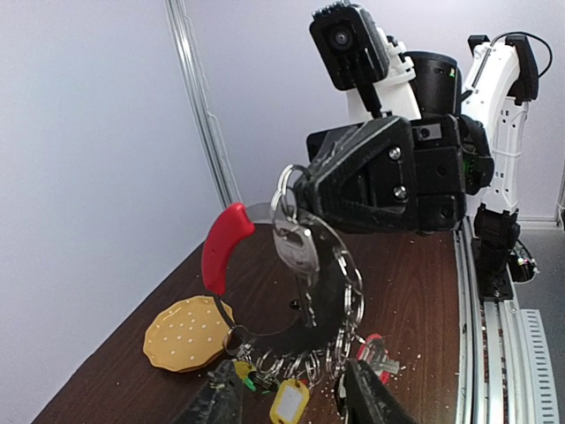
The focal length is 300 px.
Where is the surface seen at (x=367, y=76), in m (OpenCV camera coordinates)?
(0.045, -0.084, 0.156)

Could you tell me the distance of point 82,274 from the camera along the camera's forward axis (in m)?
0.527

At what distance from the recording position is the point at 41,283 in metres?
0.440

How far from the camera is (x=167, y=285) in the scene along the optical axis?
710mm

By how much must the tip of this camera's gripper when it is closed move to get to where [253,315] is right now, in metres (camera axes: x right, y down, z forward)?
(-0.075, 0.136, 0.471)

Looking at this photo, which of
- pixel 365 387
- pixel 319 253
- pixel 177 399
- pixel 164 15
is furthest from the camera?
pixel 164 15

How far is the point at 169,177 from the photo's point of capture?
0.768 m

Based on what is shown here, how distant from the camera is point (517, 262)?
1.644 feet

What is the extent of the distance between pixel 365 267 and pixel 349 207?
53.0 centimetres

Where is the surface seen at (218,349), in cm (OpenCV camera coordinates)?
(-13.0, 23.0, 48.8)

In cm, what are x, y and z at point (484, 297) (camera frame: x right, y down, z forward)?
(35.4, 14.0, 45.4)

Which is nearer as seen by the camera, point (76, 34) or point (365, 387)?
point (365, 387)

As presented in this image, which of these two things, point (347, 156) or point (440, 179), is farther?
point (440, 179)

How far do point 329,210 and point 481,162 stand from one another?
211 millimetres

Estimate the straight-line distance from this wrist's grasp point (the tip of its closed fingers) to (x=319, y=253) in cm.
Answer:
4.5

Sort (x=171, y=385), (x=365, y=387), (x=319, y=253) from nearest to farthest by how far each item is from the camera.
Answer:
(x=365, y=387), (x=319, y=253), (x=171, y=385)

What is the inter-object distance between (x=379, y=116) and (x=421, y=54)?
0.087 metres

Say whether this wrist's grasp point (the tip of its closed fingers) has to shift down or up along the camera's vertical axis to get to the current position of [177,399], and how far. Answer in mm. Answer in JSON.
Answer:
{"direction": "down", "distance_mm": 246}

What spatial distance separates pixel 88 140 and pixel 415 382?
0.774 meters

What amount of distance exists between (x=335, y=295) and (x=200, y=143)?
0.863 meters

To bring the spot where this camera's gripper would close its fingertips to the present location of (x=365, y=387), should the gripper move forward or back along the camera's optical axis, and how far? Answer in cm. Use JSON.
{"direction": "back", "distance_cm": 2.2}

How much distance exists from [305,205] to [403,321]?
443mm

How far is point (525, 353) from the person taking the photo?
0.332 m

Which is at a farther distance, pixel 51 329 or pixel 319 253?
pixel 51 329

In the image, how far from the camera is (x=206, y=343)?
0.507m

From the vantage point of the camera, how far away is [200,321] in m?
0.558

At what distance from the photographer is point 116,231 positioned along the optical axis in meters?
0.617
